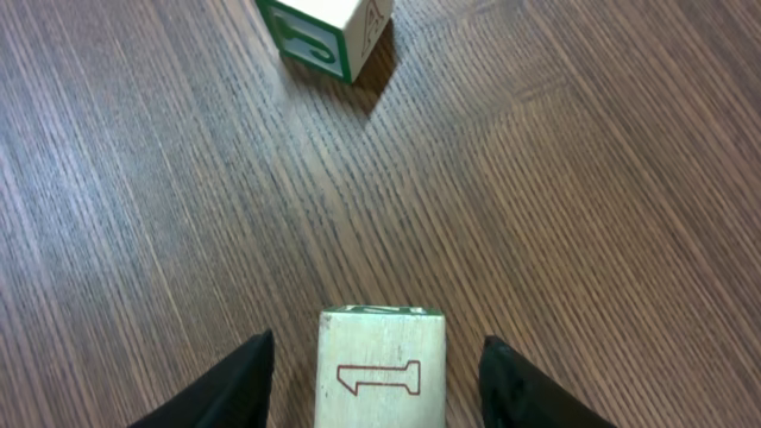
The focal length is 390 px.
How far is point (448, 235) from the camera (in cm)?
12.3
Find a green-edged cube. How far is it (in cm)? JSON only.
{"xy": [326, 31], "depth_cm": 10.6}
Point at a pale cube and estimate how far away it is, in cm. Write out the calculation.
Location: (382, 352)
Edges: (318, 366), (445, 366)
Apparent size = 445 - 318 = 127 px
Physical size: about 2.9 cm
Distance = focal length * physical size / apparent size = 390 * 2.9 / 127 = 8.9 cm
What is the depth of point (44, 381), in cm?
11.7
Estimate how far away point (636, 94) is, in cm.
13.1
